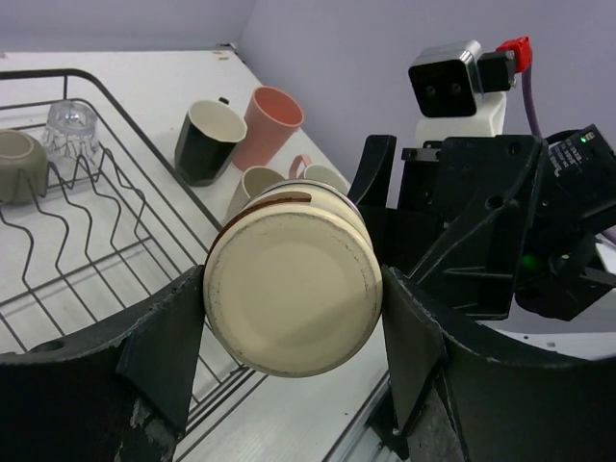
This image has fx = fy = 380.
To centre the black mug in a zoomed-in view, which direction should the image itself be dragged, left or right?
right
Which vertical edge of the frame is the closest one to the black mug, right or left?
left
